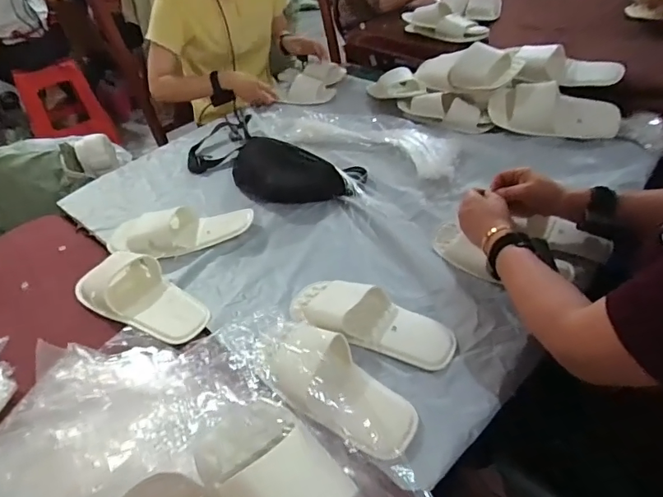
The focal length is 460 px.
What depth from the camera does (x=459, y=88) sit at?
101.3 centimetres

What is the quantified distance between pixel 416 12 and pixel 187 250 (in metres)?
0.854

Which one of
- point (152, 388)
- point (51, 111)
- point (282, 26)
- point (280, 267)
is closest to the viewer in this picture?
point (152, 388)

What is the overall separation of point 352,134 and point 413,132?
139 millimetres

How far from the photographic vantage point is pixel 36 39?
190.7 cm

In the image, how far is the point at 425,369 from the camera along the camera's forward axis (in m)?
0.619

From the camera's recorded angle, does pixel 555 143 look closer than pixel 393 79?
Yes

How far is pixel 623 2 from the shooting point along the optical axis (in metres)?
1.260

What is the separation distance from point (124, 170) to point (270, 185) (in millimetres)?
381

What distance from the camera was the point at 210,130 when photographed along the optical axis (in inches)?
44.78

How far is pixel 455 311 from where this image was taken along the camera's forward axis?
0.685 m

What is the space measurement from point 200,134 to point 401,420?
846 millimetres

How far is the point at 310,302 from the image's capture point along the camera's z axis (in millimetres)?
704

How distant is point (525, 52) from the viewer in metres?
0.972

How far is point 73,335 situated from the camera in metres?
0.721

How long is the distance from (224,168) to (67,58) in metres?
1.506

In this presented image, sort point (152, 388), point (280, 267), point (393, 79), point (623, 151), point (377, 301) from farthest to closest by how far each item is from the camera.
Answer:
point (393, 79), point (623, 151), point (280, 267), point (377, 301), point (152, 388)

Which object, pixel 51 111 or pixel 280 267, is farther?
pixel 51 111

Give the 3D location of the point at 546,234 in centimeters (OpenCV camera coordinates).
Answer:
(35.3, -2.4, 76.0)

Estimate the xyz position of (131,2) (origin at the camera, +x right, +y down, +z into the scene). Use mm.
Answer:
(-588, -721, 1358)

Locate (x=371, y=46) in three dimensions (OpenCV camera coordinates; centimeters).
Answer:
(11.5, -58.2, 133.3)

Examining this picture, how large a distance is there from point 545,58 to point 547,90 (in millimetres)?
65

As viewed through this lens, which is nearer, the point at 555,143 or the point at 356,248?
the point at 356,248
